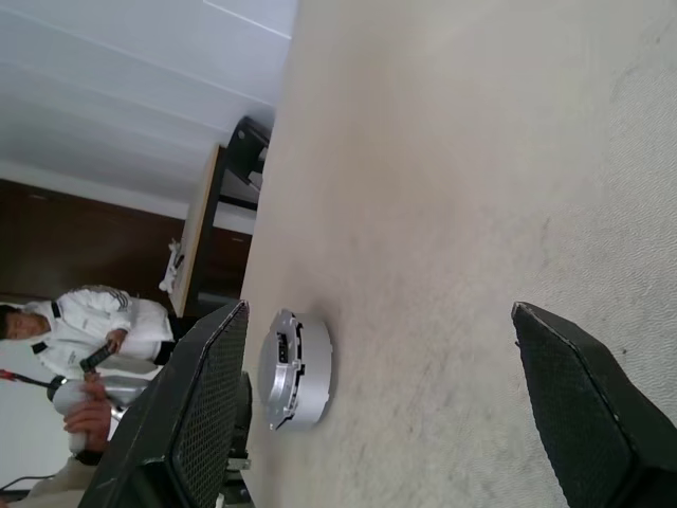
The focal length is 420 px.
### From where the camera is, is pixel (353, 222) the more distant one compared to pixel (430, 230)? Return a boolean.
True

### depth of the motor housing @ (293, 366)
12.5 inches.

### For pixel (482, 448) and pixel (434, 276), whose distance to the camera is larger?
Pixel (434, 276).

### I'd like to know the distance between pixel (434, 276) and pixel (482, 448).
3.5 inches.

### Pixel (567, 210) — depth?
6.5 inches.

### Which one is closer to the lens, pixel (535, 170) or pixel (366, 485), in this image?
Pixel (535, 170).

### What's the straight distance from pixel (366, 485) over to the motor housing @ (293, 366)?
4.0 inches.

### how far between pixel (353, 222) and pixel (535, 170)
7.0 inches.

